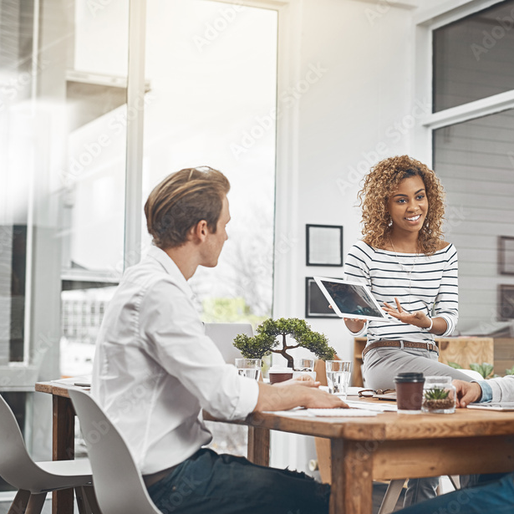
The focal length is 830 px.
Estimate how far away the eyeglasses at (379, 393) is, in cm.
258.4
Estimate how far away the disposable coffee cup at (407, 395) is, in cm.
199.0
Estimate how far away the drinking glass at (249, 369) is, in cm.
239.5
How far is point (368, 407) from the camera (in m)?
2.125
